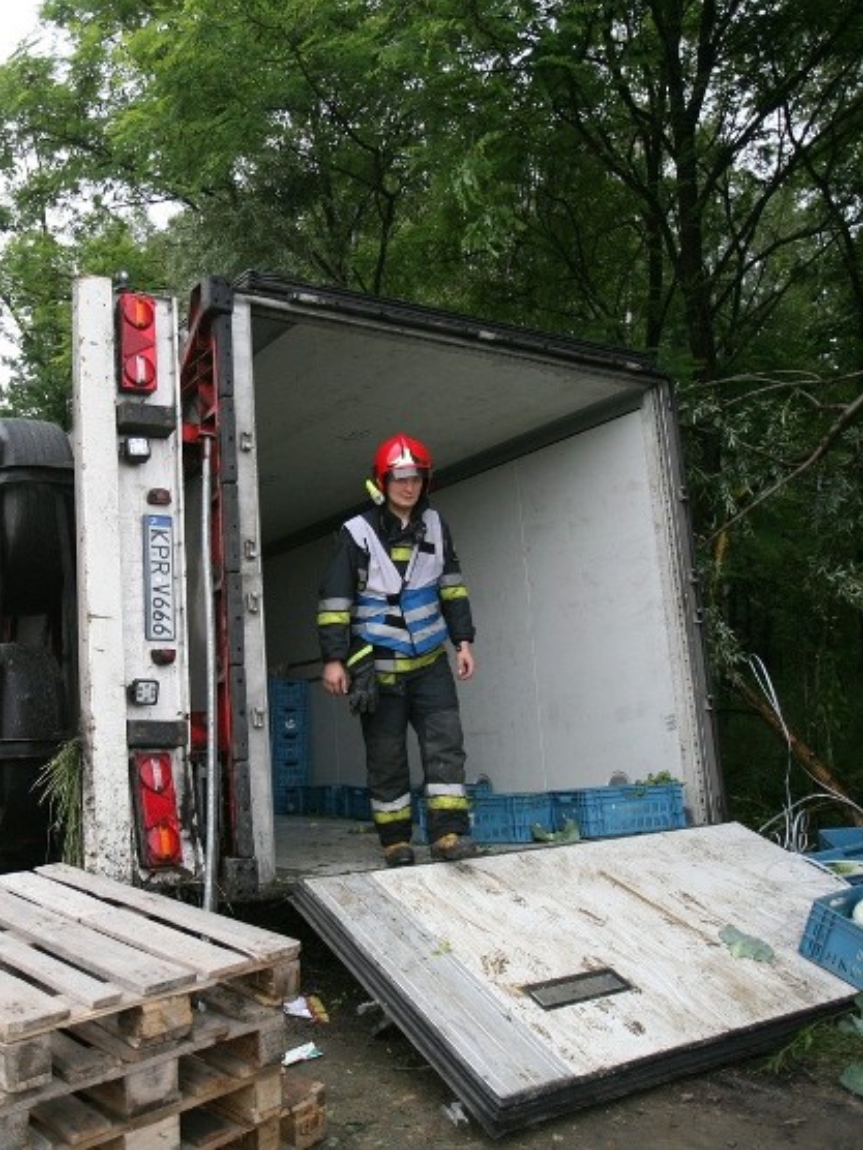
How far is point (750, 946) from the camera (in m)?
4.09
